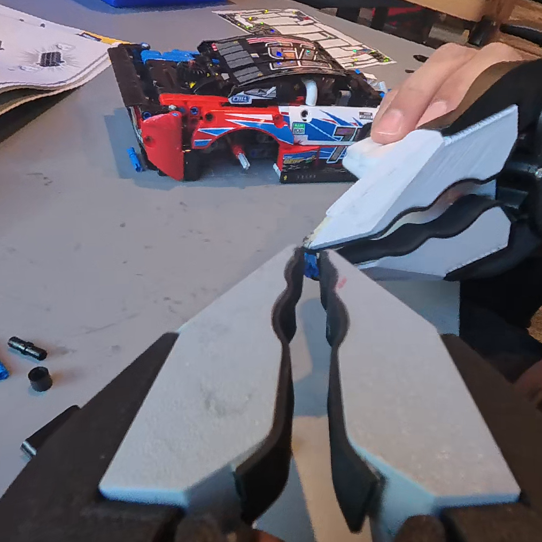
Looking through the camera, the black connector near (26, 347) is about 197 millimetres away.
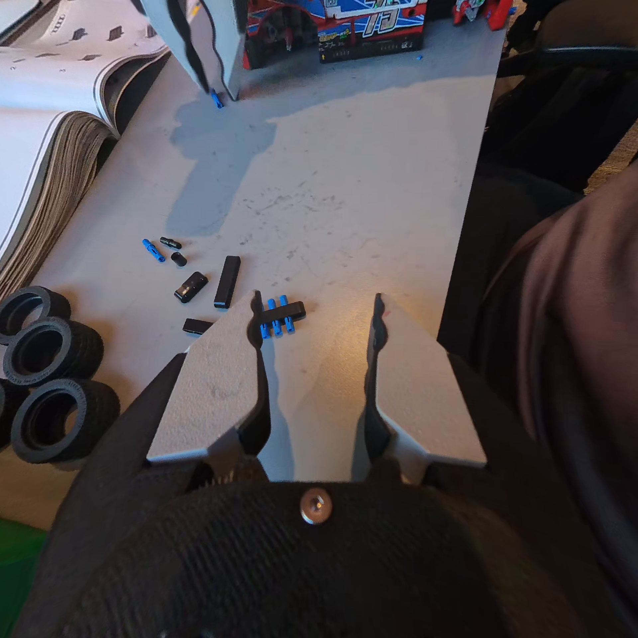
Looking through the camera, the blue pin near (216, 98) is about 252 millimetres away.
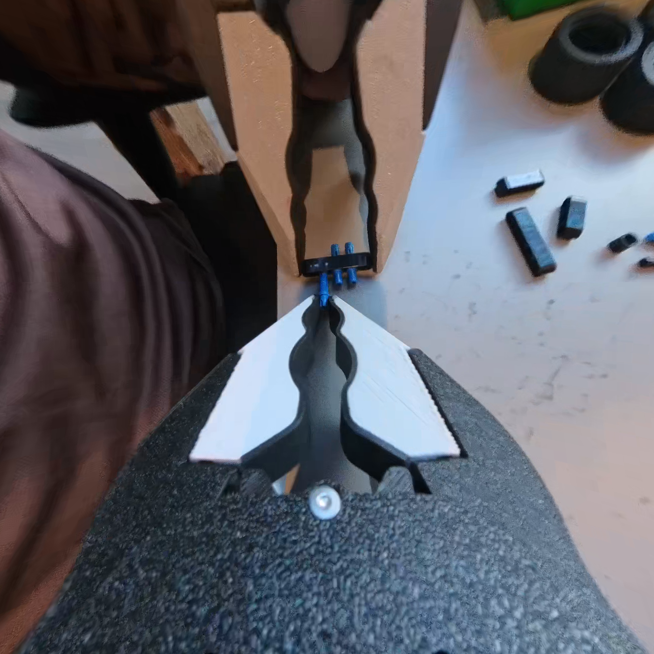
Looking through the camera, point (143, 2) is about 170 millimetres away.
